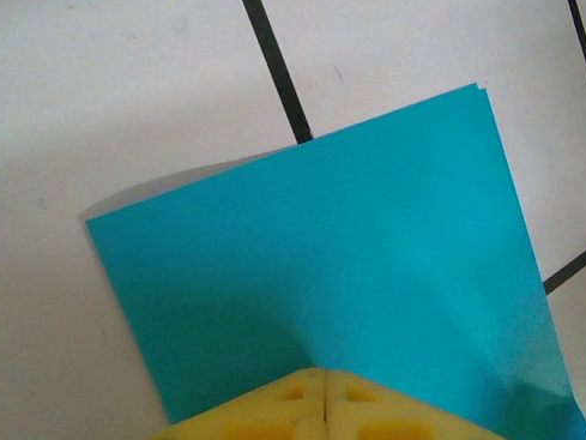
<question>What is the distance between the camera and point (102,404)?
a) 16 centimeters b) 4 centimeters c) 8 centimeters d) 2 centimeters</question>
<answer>c</answer>
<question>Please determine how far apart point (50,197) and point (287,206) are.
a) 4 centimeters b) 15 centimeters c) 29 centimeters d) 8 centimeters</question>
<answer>a</answer>
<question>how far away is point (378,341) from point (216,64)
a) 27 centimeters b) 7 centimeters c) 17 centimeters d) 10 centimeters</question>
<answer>b</answer>
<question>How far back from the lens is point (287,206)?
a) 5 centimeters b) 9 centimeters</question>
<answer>b</answer>
